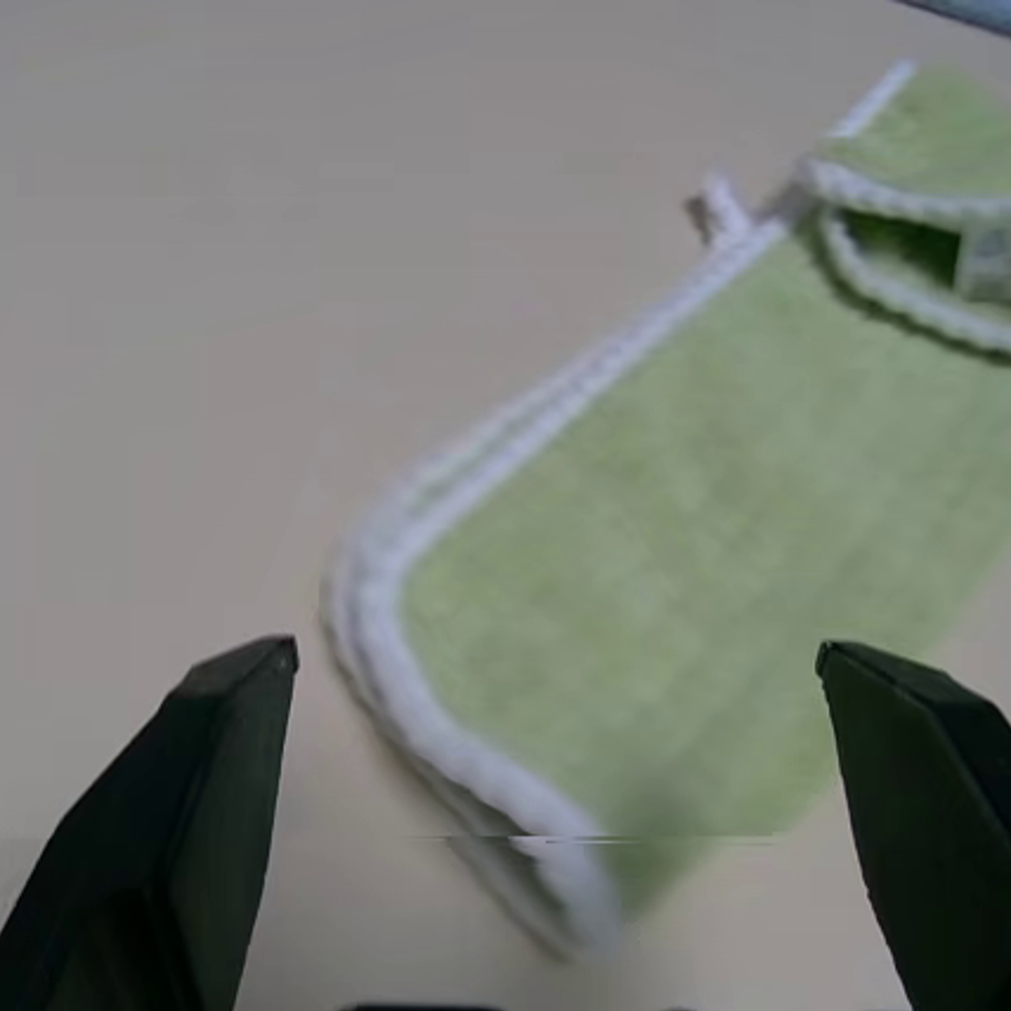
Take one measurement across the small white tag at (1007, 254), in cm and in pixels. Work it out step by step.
Real size ~ 2.7 cm
Endpoints: (1007, 220), (1007, 301)
Size in pixels = 301 - 220 = 81 px
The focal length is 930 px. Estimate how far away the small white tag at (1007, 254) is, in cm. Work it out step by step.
Distance = focal length * real size / size in pixels = 930 * 2.7 / 81 = 31.0 cm
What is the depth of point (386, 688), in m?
0.222
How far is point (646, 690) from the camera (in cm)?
22.7
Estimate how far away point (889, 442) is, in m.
0.274
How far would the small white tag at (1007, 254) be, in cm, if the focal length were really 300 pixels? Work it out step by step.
Distance = focal length * real size / size in pixels = 300 * 2.7 / 81 = 10.0 cm
